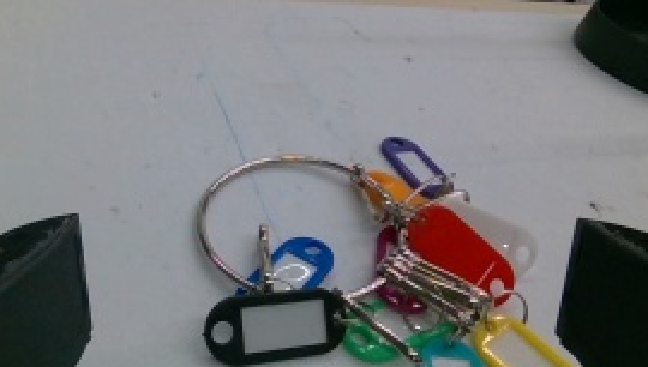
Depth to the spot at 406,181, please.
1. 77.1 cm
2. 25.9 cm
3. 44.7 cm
2. 25.9 cm

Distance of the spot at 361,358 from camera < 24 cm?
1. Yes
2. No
1. Yes

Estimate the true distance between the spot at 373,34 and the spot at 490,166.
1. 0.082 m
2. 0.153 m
2. 0.153 m

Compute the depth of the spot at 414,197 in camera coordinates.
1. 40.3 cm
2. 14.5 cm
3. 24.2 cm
3. 24.2 cm

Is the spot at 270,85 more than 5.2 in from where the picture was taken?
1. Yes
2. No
1. Yes

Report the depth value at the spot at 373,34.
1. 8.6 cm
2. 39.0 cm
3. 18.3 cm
2. 39.0 cm

